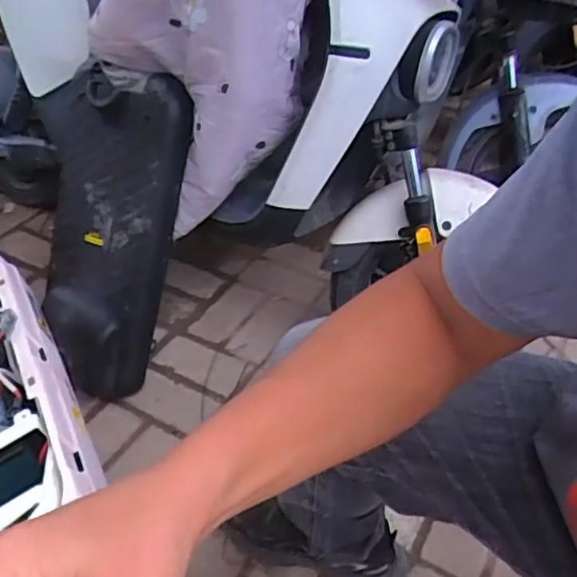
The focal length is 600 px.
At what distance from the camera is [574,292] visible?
1.061ft

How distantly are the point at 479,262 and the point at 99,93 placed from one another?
790mm

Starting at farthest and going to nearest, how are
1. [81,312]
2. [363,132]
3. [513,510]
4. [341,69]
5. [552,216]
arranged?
[81,312]
[363,132]
[341,69]
[513,510]
[552,216]

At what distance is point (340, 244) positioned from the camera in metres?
1.002

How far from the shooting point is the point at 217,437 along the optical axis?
298 millimetres

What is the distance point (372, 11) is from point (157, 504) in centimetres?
82.4

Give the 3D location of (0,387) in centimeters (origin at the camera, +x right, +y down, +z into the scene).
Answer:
(-34.4, 11.9, 71.4)

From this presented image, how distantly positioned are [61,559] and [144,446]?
2.693 feet

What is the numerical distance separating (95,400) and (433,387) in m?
0.855

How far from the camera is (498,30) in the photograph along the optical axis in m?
1.254

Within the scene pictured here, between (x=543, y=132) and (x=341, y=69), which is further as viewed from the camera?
(x=543, y=132)

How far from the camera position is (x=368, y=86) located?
0.875 m

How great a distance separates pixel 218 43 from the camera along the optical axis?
0.795 metres

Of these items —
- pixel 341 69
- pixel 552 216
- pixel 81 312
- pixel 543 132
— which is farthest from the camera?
pixel 543 132

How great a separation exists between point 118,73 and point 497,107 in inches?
30.04

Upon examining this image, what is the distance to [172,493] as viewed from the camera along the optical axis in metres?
0.270

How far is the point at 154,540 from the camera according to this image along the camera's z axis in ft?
0.831

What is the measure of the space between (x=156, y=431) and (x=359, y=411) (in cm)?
76.8

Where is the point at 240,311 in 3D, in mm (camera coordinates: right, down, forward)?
(-101, 48, 1264)

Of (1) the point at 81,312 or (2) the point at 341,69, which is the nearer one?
(2) the point at 341,69

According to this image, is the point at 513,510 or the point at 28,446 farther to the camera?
the point at 28,446

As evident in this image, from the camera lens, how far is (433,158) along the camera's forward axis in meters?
1.697

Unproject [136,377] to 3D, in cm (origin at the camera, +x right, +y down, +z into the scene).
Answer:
(-27.7, 16.2, 108.9)
